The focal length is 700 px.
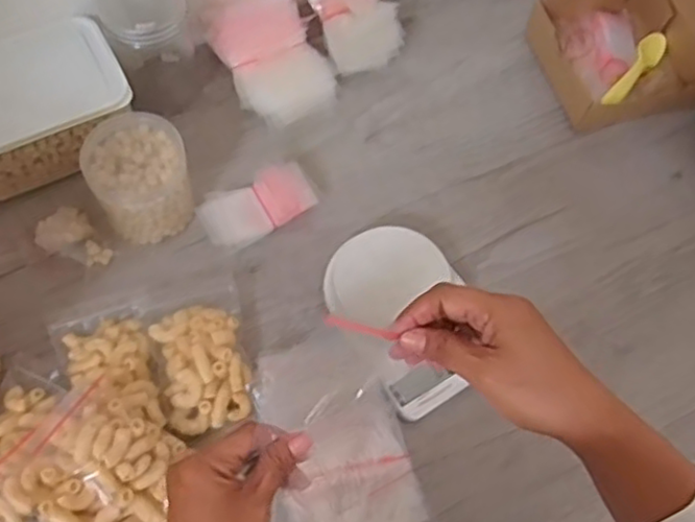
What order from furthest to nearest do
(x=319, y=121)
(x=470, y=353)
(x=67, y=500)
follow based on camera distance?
(x=319, y=121), (x=67, y=500), (x=470, y=353)

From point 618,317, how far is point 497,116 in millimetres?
262

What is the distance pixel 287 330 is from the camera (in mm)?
697

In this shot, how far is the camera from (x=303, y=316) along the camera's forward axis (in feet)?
2.32

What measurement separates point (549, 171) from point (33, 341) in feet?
1.89

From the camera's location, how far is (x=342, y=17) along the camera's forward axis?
788 millimetres

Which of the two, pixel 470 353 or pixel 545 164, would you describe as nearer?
pixel 470 353

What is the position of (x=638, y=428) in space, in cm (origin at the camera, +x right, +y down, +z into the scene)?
(16.3, 9.5, 40.0)

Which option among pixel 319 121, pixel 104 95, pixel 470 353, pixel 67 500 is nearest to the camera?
pixel 470 353

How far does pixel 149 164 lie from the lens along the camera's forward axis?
2.213ft

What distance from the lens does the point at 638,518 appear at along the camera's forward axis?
40.9cm

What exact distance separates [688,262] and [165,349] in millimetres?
544

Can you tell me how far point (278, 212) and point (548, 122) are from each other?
13.17 inches

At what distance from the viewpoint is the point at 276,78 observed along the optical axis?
790 mm

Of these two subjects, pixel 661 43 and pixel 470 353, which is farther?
pixel 661 43

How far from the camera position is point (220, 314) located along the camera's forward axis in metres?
0.67

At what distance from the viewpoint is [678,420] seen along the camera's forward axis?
0.71 m

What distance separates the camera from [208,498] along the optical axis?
0.40 metres

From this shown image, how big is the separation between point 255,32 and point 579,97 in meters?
0.37

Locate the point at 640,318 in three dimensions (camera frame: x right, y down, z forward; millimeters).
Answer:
(302, 61, 740)

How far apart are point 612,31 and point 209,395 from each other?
613 millimetres

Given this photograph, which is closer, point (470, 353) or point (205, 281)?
point (470, 353)

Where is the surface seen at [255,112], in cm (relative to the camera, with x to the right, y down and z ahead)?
(-10.3, -16.4, 78.1)
